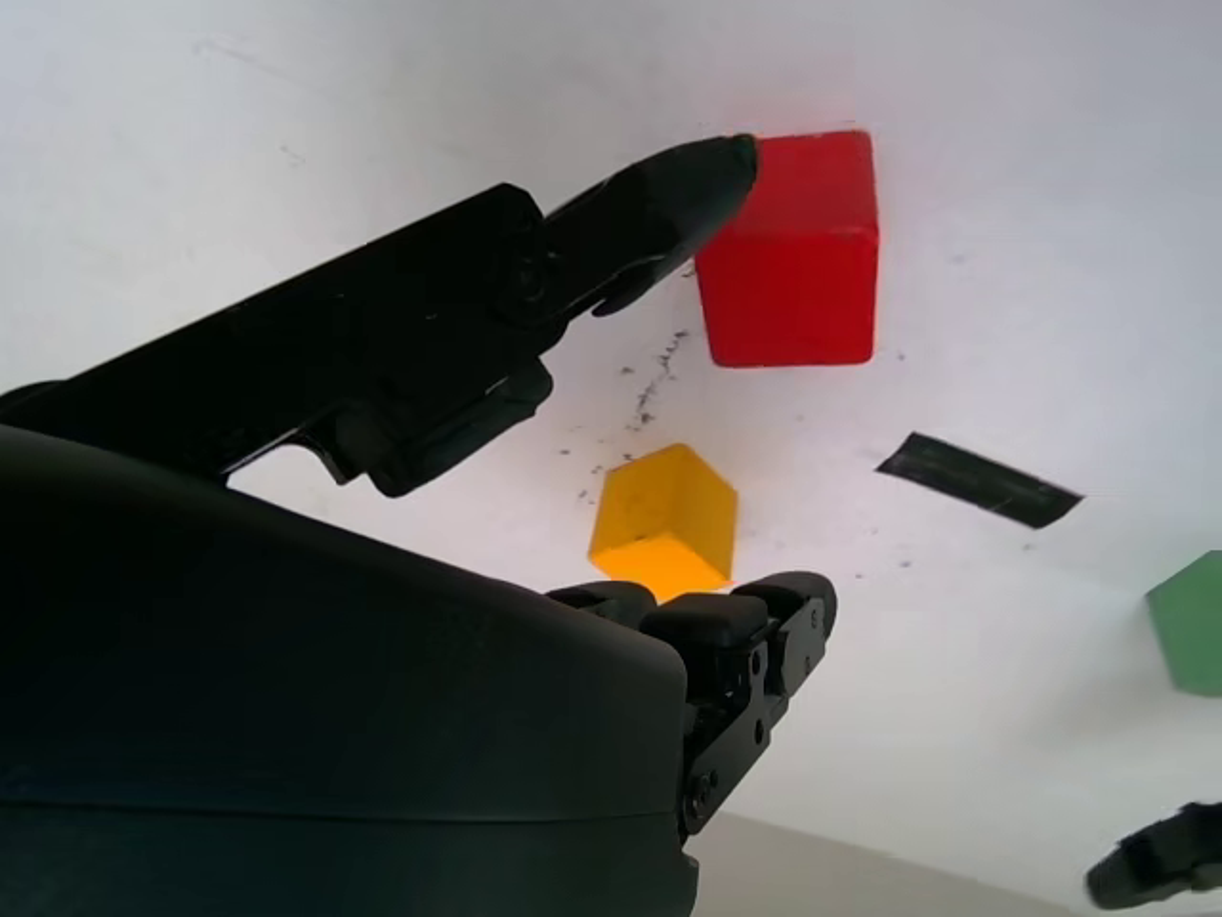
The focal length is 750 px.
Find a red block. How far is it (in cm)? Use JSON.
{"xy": [793, 249], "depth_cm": 19.6}
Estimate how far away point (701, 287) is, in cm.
21.0
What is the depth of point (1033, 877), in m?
0.764
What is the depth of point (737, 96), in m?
0.216
